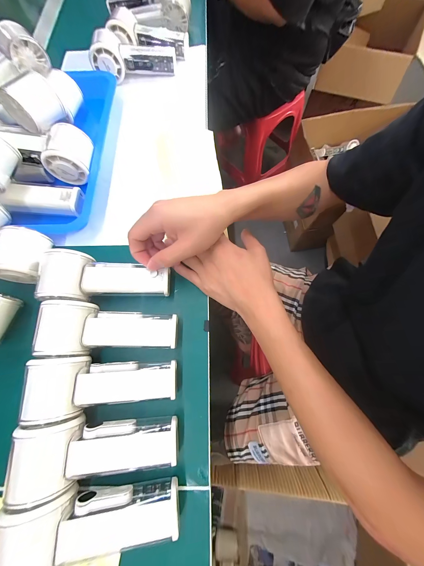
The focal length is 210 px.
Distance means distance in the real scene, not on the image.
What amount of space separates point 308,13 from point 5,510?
40.02 inches

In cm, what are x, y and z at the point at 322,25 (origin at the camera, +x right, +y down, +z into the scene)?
(30.9, -72.3, 57.7)

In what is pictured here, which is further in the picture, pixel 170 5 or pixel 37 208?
pixel 170 5

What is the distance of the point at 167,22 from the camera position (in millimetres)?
416

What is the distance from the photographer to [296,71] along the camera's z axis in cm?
66.8

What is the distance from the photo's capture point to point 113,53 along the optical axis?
0.365 m

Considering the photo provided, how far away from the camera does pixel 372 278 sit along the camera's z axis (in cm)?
28.5

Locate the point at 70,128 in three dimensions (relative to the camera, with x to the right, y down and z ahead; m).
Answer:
(-0.199, -0.217, 0.289)

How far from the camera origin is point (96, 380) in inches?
8.47

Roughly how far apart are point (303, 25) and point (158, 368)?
34.30 inches

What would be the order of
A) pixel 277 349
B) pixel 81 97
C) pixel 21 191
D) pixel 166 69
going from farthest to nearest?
pixel 166 69 → pixel 81 97 → pixel 21 191 → pixel 277 349

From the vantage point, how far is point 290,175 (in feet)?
0.952

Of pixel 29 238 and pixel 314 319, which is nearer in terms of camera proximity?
pixel 29 238

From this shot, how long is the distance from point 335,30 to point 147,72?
64.5cm

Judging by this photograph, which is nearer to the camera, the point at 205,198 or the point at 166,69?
the point at 205,198

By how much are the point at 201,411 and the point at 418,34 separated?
1.998 m

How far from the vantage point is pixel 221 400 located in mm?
934

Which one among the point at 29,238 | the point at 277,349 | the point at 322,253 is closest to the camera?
the point at 277,349

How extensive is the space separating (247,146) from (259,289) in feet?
3.496

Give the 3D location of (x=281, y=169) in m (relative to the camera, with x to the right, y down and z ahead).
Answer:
(0.372, -0.611, 1.104)

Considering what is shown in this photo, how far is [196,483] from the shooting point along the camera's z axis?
0.217 metres

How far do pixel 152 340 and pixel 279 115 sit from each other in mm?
1012

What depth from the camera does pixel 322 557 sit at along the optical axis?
574mm
